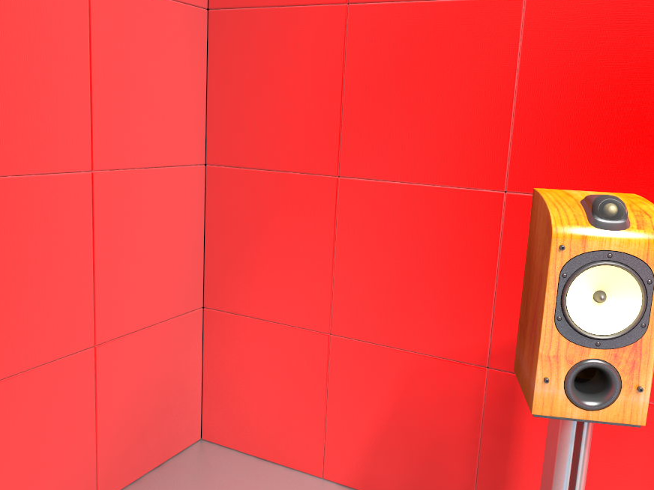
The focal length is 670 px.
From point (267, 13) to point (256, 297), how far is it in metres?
0.91

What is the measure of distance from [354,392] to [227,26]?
1232 millimetres

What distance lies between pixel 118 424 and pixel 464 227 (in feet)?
3.91

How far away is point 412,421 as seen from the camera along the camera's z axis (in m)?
2.02

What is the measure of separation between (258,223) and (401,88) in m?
0.64

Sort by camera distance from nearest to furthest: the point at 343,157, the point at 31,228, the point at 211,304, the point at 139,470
1. the point at 31,228
2. the point at 343,157
3. the point at 139,470
4. the point at 211,304

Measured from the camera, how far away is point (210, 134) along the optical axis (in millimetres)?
2207

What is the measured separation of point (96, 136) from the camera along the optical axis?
5.89 feet

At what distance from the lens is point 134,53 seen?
1.88m

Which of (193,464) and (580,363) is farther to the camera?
(193,464)

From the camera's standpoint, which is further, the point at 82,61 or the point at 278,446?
the point at 278,446

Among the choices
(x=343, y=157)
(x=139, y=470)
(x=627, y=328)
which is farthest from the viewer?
(x=139, y=470)

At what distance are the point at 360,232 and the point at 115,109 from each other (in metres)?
0.79

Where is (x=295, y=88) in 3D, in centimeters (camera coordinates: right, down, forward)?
(-10, -48, 204)

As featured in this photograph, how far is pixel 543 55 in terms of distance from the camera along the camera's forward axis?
66.9 inches

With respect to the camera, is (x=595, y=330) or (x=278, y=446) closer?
(x=595, y=330)

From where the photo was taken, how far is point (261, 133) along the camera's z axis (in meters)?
2.12

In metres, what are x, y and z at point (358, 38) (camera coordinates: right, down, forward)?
(0.09, -0.60, 1.92)

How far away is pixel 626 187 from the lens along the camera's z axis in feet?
5.43

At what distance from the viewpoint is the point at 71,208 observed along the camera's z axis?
5.75 feet

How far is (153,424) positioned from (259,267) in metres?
0.62

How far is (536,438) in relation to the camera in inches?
72.8

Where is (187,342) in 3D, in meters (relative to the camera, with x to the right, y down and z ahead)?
(-0.48, 0.33, 2.27)
